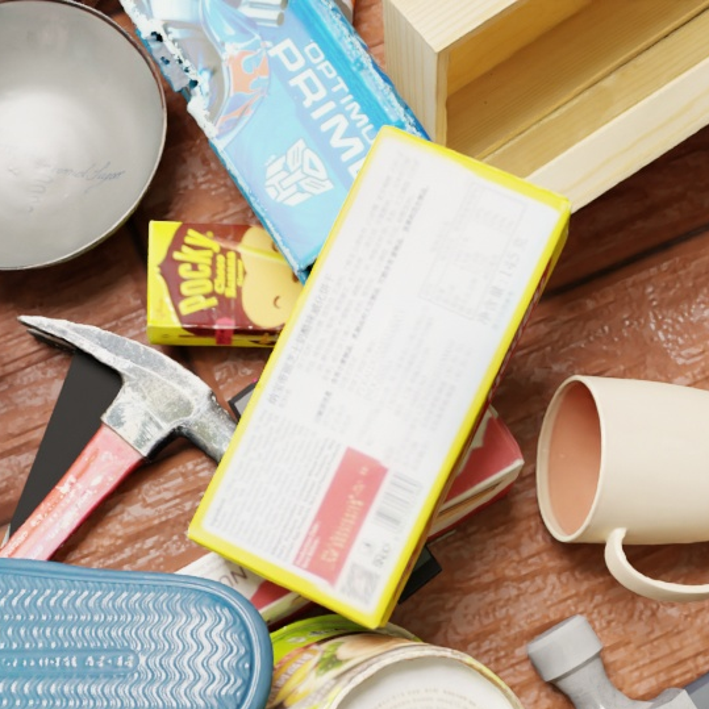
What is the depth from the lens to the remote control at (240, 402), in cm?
55.5
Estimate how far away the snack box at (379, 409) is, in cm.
52.6
